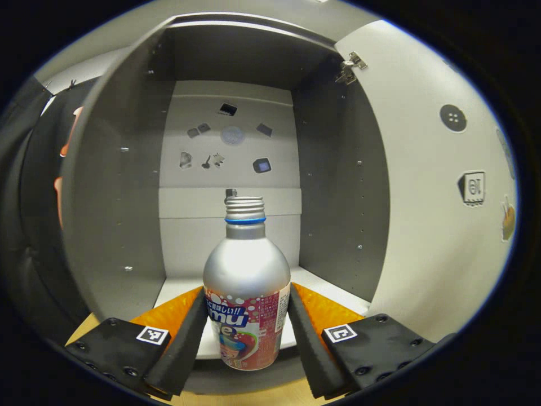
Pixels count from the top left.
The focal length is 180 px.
Please identify which of the surface at (x=329, y=248) and the surface at (x=149, y=152) is nearest the camera.
surface at (x=149, y=152)
Is the distance from the camera to the surface at (x=327, y=153) smaller than the distance from the camera to the surface at (x=272, y=96)? Yes or no?
Yes
Which of the surface at (x=234, y=104) and the surface at (x=367, y=213) is the camera farther from?
surface at (x=234, y=104)
How far do you reckon the surface at (x=149, y=152) is from the surface at (x=327, y=153)? (in cm) Just the number.
37.0
The surface at (x=229, y=191) — depth? (in cm) Just the number.
41.7
What's the distance between the surface at (x=367, y=213) and the surface at (x=234, y=104)? (in cm) Just the number.
45.5
The surface at (x=329, y=248) is how far from the surface at (x=229, y=191)? (in cm) Just the number.
27.4
